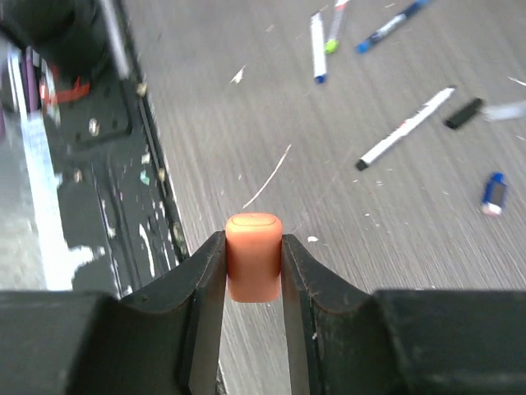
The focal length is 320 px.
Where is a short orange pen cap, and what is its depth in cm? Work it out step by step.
Location: (254, 257)
Edge pixels: (253, 212), (253, 302)
Size in the image = 302 - 212 = 90 px
True size ≈ 4.0 cm
Distance from the camera = focal length × true size / size in the image = 320 × 4.0 / 90 = 14.2 cm
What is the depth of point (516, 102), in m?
0.321
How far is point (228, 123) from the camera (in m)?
0.336
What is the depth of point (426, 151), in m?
0.316
